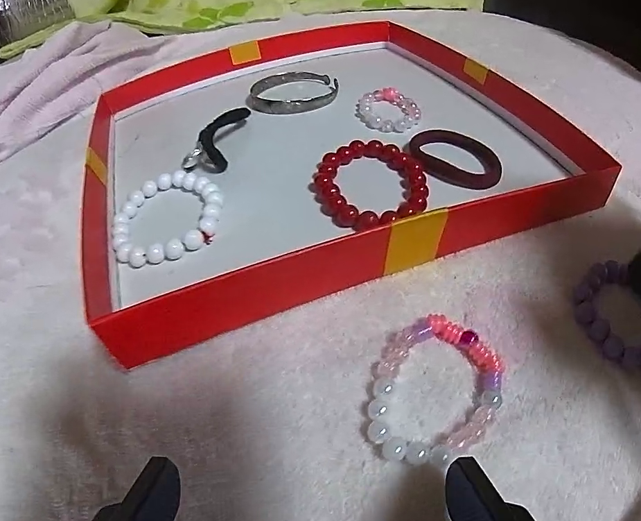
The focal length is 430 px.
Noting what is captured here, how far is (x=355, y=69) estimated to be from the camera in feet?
1.085

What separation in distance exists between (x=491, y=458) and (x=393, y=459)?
0.112 feet

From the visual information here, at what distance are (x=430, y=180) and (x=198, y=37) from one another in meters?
0.464

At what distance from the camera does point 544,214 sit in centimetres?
18.9

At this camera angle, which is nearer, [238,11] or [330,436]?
[330,436]

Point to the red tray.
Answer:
(345,285)

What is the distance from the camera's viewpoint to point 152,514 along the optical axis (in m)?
0.081

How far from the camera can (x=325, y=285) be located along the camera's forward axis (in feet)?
0.544

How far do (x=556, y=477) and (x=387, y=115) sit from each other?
0.229 m

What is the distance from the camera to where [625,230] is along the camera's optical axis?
7.72 inches

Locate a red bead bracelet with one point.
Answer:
(373,186)

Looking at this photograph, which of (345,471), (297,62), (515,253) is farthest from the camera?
(297,62)

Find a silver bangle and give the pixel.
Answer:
[294, 94]

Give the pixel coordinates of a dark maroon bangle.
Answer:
(457, 158)

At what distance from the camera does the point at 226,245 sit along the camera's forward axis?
0.633 ft

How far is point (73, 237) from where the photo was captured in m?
0.224

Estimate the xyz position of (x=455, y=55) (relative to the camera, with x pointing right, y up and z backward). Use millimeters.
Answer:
(104, 166, -297)

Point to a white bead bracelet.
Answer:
(168, 219)

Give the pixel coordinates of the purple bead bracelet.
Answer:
[622,320]

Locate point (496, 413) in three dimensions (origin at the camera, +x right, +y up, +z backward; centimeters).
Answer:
(6.2, -5.0, -13.2)

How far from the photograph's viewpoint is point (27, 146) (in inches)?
15.58

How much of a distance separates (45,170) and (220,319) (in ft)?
0.849

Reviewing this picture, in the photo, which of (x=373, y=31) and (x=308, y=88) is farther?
(x=373, y=31)
